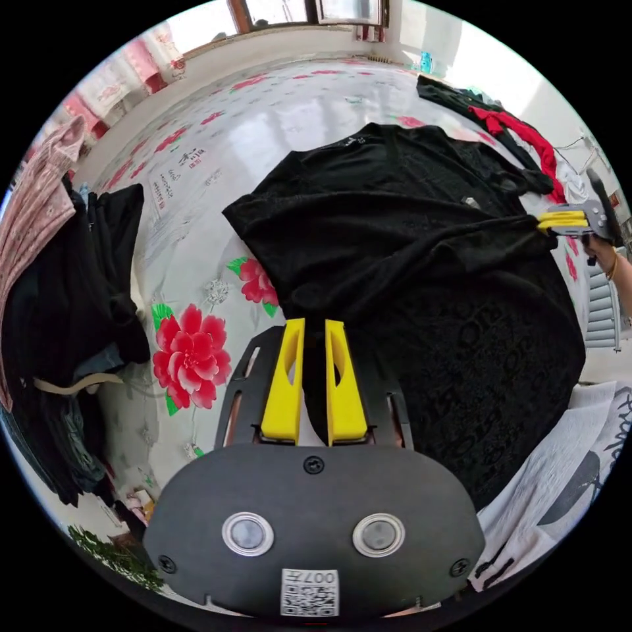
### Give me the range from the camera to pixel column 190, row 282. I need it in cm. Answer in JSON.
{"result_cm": 25.0}

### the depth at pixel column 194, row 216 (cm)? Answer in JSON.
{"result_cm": 27.1}

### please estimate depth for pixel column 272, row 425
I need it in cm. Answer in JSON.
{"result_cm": 6.2}

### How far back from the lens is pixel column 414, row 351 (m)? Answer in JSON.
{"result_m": 0.203}

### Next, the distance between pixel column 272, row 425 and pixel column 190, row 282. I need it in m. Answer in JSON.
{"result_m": 0.282}

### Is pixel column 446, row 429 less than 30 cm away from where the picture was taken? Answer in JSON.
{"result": true}

